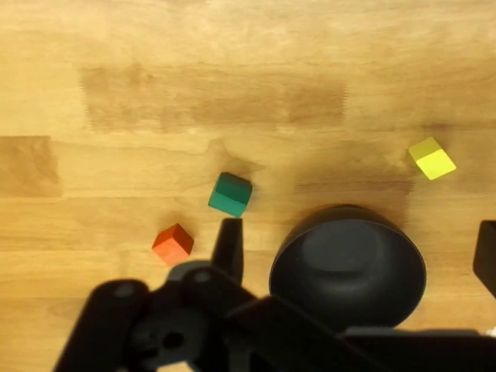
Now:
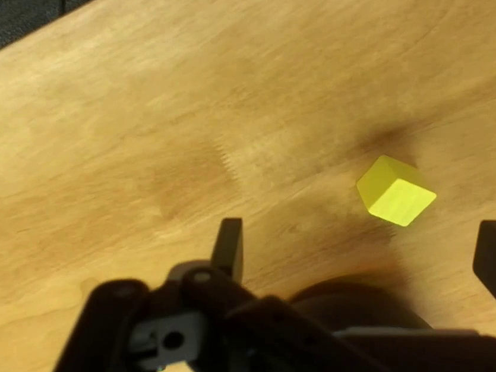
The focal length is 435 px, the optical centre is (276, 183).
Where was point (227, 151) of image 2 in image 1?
[349, 95]
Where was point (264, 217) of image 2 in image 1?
[346, 145]
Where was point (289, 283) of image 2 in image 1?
[337, 196]
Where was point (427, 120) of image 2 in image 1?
[464, 127]
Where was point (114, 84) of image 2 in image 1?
[312, 27]
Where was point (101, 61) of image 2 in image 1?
[313, 11]
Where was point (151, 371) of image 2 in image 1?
on the gripper
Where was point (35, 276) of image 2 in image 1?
[187, 122]
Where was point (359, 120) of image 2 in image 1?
[429, 110]
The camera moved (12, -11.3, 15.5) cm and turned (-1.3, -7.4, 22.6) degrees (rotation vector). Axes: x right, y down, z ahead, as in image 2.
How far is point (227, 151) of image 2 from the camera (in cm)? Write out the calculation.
In image 1: (349, 95)
Lens distortion: small
With the camera's turn undone = (349, 95) rotated by (1.3, 7.4, -22.6) degrees = (364, 49)
Parallax in x = 364 − 227 = 137 px
Pixels from centre = 364 − 276 = 88 px
Depth = (focal length × move right − pixels from centre × move ahead) ÷ parallax = (435 × 12 − 88 × 15.5) ÷ 137 = (5220 − 1364) ÷ 137 = 3856 ÷ 137 = 28.1 cm
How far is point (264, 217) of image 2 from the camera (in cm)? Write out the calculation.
In image 1: (346, 145)
Lens distortion: small
With the camera's turn undone = (346, 145) rotated by (1.3, 7.4, -22.6) degrees = (381, 98)
Parallax in y = 98 − 217 = -119 px
Pixels from centre = 98 − 183 = -85 px
Depth = (focal length × move down − pixels from centre × move ahead) ÷ parallax = (435 × (-11.3) − (-85) × 15.5) ÷ (-119) = (-4915.5 − (-1317.5)) ÷ (-119) = -3598 ÷ (-119) = 30.2 cm
